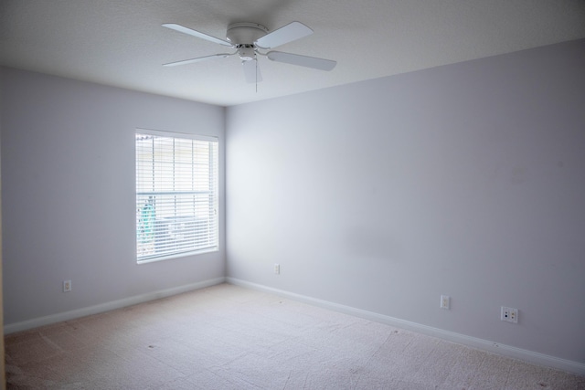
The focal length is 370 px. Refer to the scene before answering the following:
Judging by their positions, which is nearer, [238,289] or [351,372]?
[351,372]

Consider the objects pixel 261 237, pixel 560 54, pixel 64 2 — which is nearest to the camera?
pixel 64 2

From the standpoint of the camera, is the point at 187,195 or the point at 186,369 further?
the point at 187,195

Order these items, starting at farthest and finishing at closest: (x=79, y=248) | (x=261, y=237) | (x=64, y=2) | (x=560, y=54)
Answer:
1. (x=261, y=237)
2. (x=79, y=248)
3. (x=560, y=54)
4. (x=64, y=2)

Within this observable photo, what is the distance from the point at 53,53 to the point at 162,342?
262cm

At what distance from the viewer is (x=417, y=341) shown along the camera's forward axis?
133 inches

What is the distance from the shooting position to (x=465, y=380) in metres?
2.71

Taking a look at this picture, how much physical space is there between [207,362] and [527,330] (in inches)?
102

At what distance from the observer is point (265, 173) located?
4871mm

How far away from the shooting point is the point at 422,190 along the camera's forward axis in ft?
11.6

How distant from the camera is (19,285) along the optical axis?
3545 mm

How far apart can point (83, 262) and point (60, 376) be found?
149cm

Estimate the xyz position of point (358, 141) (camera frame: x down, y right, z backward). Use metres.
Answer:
(-0.58, 0.71, -3.97)

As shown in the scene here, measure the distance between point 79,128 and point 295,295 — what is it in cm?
306

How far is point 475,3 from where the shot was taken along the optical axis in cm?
219

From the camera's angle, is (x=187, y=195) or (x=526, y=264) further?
(x=187, y=195)

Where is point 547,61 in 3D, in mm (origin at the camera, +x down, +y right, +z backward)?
(-1033, 1978, -2879)

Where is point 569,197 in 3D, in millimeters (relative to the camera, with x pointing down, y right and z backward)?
(21, 2091, -2812)

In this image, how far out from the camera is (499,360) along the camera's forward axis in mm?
3006

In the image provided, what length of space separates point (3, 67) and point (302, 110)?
2964 mm

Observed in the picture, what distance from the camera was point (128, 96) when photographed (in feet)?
14.1

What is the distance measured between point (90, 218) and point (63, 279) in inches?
26.3

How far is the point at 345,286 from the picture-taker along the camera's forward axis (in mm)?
4102
